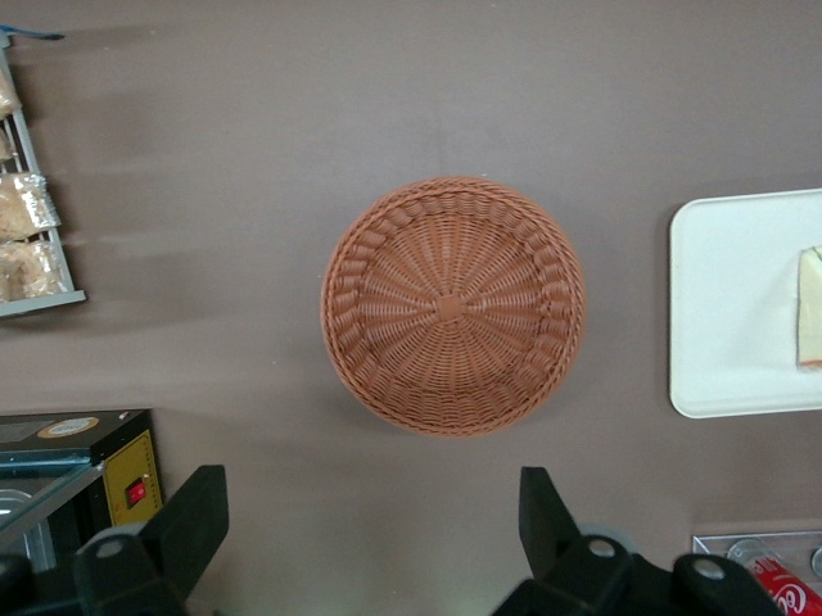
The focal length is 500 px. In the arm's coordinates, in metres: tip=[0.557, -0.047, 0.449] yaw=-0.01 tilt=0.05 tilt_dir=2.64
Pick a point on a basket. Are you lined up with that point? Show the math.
Basket: at (452, 306)
Where the gripper would land: (418, 306)
Offset right in the picture ≈ 0.041 m
Offset up in the picture ≈ -0.001 m
Picture right, in the arm's axes = (cos(yaw), sin(yaw)) = (cos(-0.01), sin(-0.01)) = (1.000, -0.010)
Picture up, in the arm's axes = (-sin(yaw), cos(yaw)) = (0.010, 1.000)
Move = offset right × picture right + offset up × picture up = 0.041 × (1.000, -0.010) + (-0.001) × (0.010, 1.000) = (0.041, -0.001) m
Target = tip + move = (0.557, -0.047) + (0.041, -0.001) = (0.598, -0.048) m
Length of the move = √(0.041² + (-0.001)²) = 0.041 m
Lined up (within 0.02 m)? 0.041 ≥ 0.02, so no
